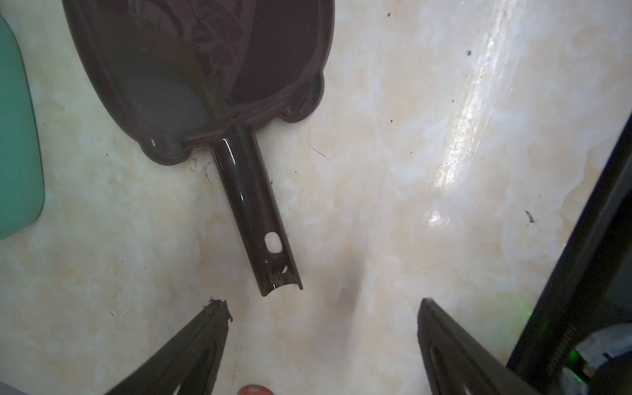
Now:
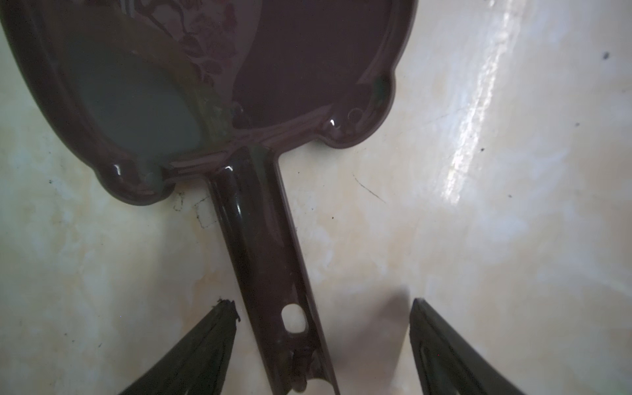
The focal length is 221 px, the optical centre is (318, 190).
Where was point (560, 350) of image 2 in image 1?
[449, 258]
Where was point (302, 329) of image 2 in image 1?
[279, 250]
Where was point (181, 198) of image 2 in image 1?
[194, 163]
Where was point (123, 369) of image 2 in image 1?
[162, 284]
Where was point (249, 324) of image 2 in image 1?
[244, 249]
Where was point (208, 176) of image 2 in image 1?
[211, 144]
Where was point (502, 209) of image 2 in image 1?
[407, 162]
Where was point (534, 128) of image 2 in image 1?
[425, 104]
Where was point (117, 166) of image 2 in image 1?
[152, 140]
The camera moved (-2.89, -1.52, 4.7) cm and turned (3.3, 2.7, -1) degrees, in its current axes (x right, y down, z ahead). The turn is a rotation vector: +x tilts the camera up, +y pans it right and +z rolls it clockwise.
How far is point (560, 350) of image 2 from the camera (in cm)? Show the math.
Match in image 1: (449, 258)
Lens distortion: small, but non-square pixels can throw off triangulation
Depth ≈ 9.7 cm
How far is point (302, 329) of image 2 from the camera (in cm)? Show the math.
Match in image 1: (279, 250)
Lens distortion: small, but non-square pixels can throw off triangulation
Depth ≈ 11.0 cm
